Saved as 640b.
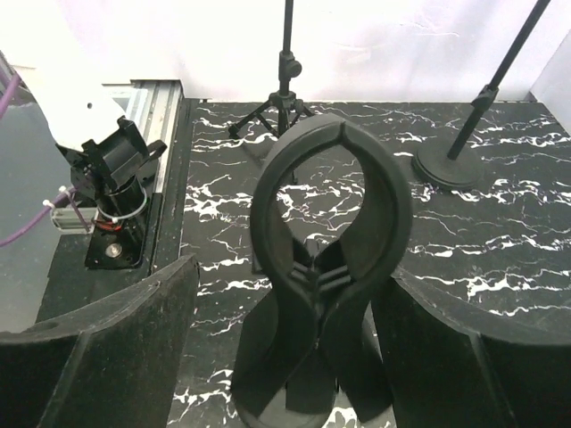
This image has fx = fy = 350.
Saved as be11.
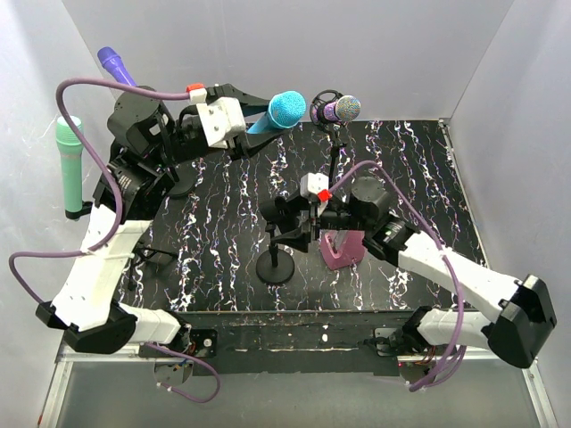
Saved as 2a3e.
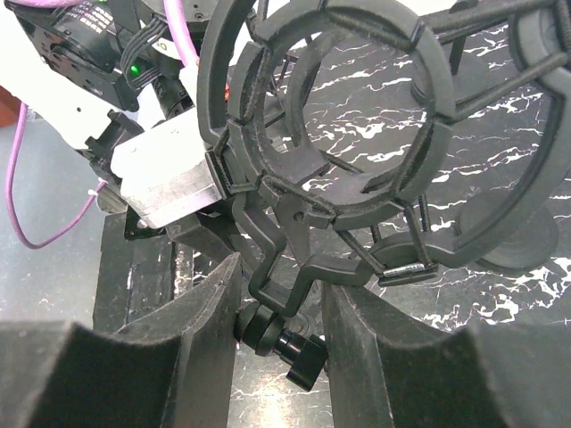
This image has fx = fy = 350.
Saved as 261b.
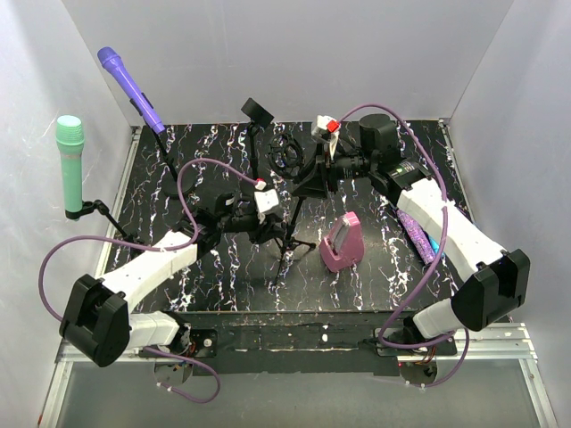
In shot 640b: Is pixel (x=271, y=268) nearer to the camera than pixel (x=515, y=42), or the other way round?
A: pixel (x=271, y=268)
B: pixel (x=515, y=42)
A
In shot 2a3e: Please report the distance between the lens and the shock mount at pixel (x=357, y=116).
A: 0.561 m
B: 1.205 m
A
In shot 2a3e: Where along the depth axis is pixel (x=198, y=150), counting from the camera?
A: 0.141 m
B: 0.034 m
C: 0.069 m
A
